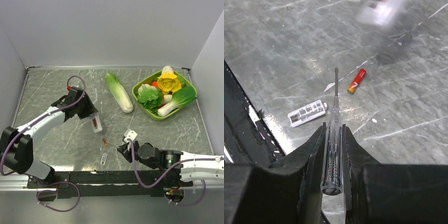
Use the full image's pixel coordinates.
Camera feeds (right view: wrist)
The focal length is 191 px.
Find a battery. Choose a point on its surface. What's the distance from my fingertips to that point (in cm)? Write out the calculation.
Where the fingertips would meet: pixel (334, 130), depth ~ 14.9 cm
Battery: pixel (357, 80), depth ~ 29.6 cm
Ahead = object depth - fingertip depth = 29.6 - 14.9 = 14.7 cm
Right of the fingertips ~ 3.0 cm
Down from the fingertips ~ -6.0 cm
Total distance = sqrt(ahead**2 + right**2 + down**2) = sqrt(14.7**2 + 3.0**2 + (-6.0)**2) = 16.2 cm
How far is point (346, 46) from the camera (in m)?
0.323
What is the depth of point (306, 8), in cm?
35.0
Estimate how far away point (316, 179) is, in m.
0.087
